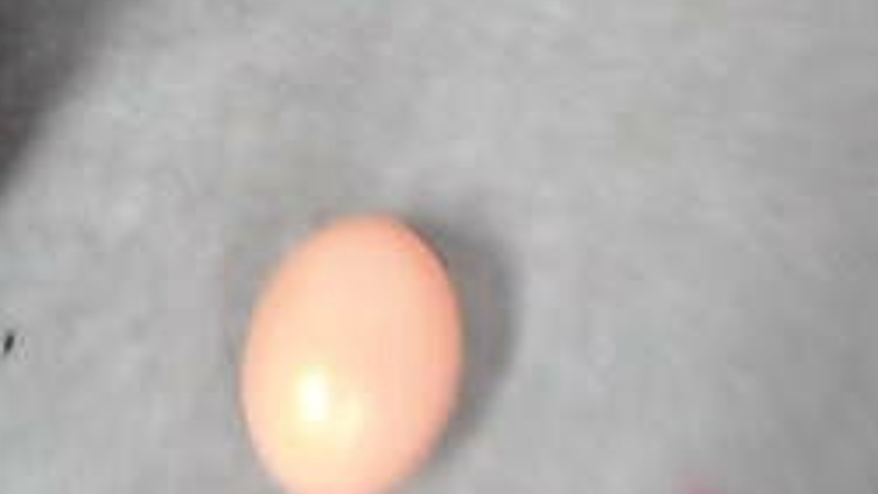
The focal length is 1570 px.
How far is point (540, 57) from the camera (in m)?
0.351
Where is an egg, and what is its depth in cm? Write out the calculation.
Pixel: (348, 362)
Edges: (239, 362), (463, 362)
Apparent size = 463 - 239 = 224 px
Real size ≈ 4.4 cm
Distance from the camera = focal length × real size / apparent size = 1570 × 4.4 / 224 = 30.8 cm
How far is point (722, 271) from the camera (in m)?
0.324
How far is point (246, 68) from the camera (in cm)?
36.9
